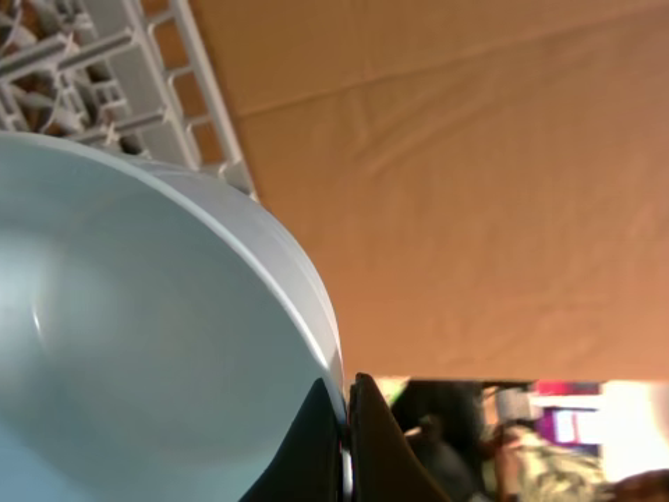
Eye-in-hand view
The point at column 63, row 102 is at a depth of 13 inches.
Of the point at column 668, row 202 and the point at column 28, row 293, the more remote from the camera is the point at column 668, row 202.
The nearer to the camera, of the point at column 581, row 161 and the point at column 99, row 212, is the point at column 99, row 212.
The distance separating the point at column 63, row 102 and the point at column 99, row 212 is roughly 10 inches.
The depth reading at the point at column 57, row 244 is 5 inches.
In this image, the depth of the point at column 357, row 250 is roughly 22 inches.
